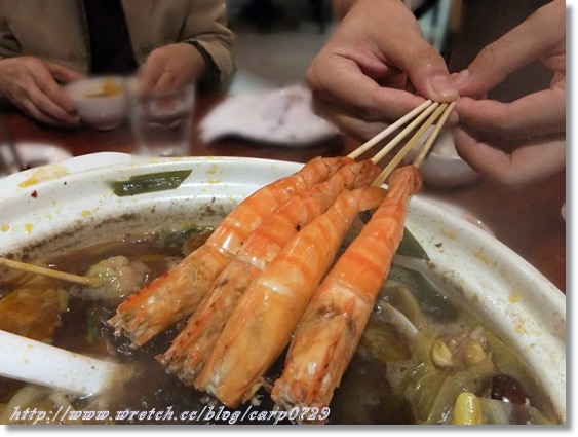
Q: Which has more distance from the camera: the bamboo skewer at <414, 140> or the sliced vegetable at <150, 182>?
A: Between the sliced vegetable at <150, 182> and the bamboo skewer at <414, 140>, the one lying at greater depth is the sliced vegetable.
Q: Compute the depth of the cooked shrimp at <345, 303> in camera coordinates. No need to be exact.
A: From the viewpoint of this photo, the cooked shrimp at <345, 303> is 14 inches away.
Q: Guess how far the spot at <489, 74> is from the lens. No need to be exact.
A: The distance from the camera to the spot at <489, 74> comes out to 15 inches.
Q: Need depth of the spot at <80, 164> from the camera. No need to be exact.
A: In this image, the depth of the spot at <80, 164> is roughly 18 inches.
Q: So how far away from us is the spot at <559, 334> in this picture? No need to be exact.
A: The range from the camera to the spot at <559, 334> is 15 inches.
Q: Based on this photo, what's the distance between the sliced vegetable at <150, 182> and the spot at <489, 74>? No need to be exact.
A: The sliced vegetable at <150, 182> and the spot at <489, 74> sit about 8 inches from each other.
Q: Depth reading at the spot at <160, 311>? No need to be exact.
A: Seen from the camera, the spot at <160, 311> lies at a depth of 15 inches.
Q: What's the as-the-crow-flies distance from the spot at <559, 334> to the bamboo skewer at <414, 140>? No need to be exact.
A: The spot at <559, 334> and the bamboo skewer at <414, 140> sit about 5 inches from each other.
